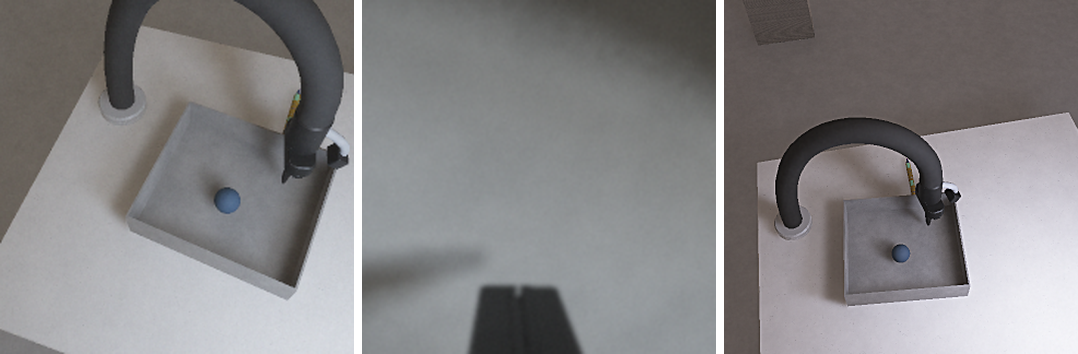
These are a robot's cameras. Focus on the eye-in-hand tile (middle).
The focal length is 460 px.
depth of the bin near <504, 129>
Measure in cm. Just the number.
8.6
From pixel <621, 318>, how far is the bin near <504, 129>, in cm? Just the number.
6.0
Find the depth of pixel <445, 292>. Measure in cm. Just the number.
10.3
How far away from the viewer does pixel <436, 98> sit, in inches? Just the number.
3.2
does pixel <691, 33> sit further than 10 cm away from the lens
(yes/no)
no
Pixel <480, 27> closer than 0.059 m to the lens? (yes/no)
no
